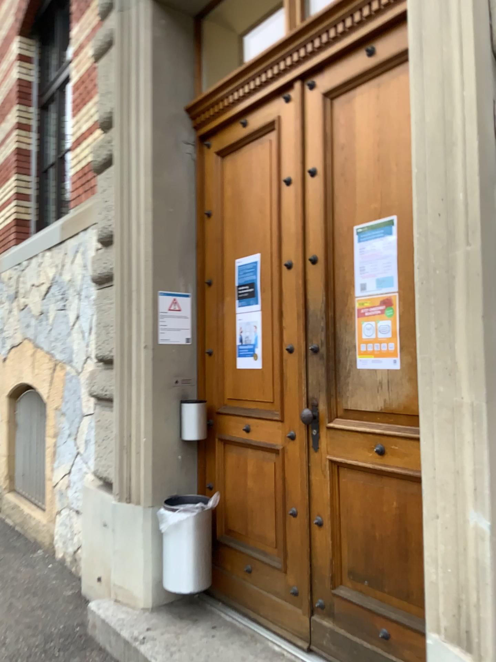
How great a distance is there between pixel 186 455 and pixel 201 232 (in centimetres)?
128

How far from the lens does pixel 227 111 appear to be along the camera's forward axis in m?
2.99

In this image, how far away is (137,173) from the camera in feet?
10.2

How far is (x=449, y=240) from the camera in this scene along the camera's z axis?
4.91 feet

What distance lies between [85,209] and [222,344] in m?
1.79

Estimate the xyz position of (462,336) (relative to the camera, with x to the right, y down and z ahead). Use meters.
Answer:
(0.57, 0.03, 1.44)

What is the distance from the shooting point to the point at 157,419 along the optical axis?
302cm

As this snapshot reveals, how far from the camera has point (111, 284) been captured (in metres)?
3.43

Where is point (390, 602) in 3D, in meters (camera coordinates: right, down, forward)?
(0.54, 1.06, 2.07)

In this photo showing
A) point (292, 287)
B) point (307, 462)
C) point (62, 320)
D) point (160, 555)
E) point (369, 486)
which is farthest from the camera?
point (62, 320)

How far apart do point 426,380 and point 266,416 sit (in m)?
1.24

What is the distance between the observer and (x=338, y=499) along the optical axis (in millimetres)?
2354

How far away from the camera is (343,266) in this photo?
238cm

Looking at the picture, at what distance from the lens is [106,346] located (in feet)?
11.4

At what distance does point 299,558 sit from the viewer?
250 centimetres

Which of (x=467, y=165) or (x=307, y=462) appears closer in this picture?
(x=467, y=165)

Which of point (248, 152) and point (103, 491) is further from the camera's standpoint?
point (103, 491)

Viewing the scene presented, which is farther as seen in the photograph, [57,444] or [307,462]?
[57,444]

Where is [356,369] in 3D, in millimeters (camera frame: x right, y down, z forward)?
(463, 194, 2305)

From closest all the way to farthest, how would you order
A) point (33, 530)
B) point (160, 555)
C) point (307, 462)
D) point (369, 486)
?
point (369, 486), point (307, 462), point (160, 555), point (33, 530)

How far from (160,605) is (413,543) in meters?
1.59

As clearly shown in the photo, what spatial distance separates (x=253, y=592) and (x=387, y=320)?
1.57 m

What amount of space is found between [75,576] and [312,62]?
3.66 metres
